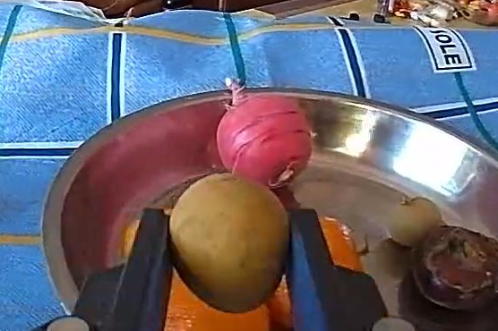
Would shifting the pink radish to the left, in the camera's view, reduce its clearance from the small pale fruit located at x=416, y=218?
Answer: No.
Listing the small pale fruit located at x=416, y=218 and the pink radish by position from left to right, someone accidentally reversed the order. Which ended up first, the small pale fruit located at x=416, y=218 or the pink radish?
Answer: The small pale fruit.
With pixel rows counted downward from the top edge, which has the larger row number, the pink radish or the small pale fruit located at x=416, y=218?
Answer: The small pale fruit.
After a quarter turn clockwise of the image, which of the pink radish or the small pale fruit located at x=416, y=218 lies closer to the left edge?
Answer: The small pale fruit.
